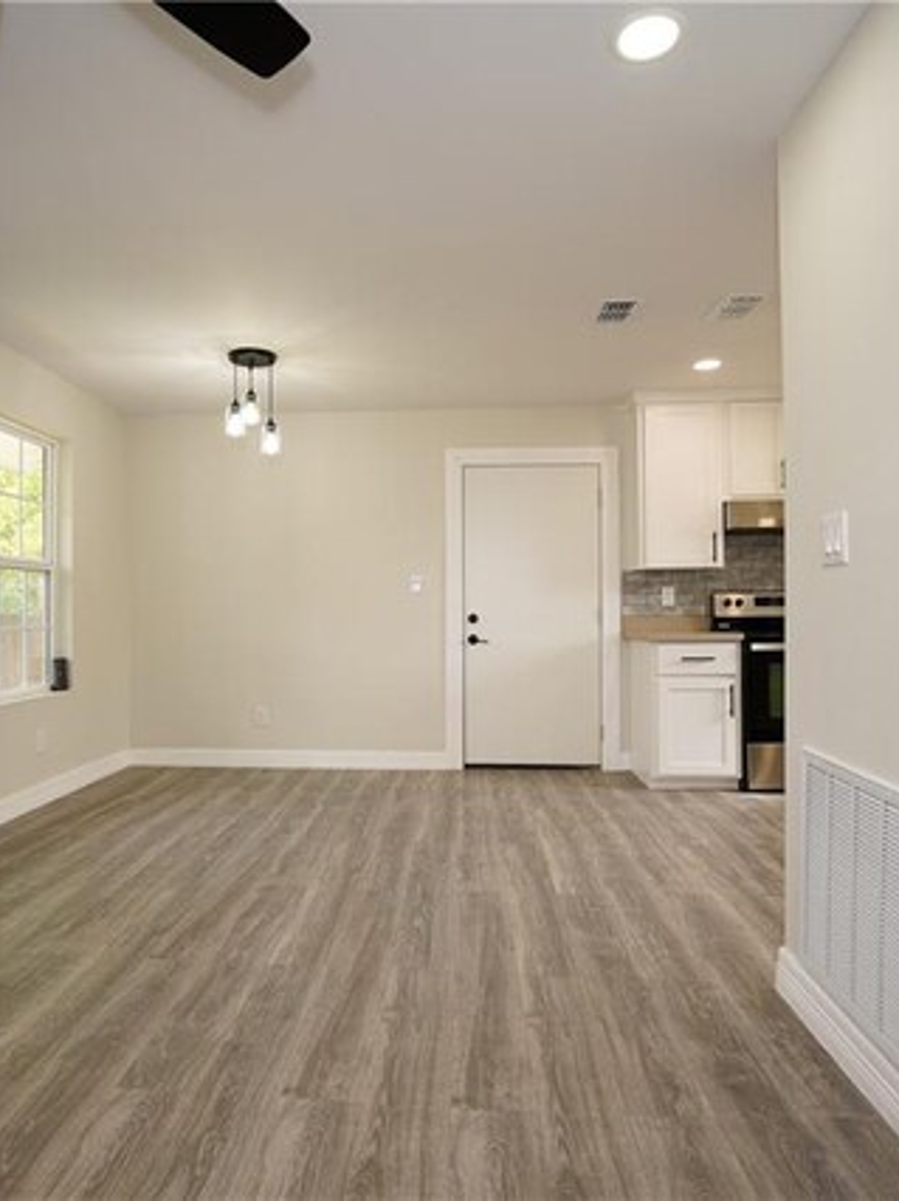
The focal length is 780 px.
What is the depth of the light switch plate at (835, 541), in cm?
188.4
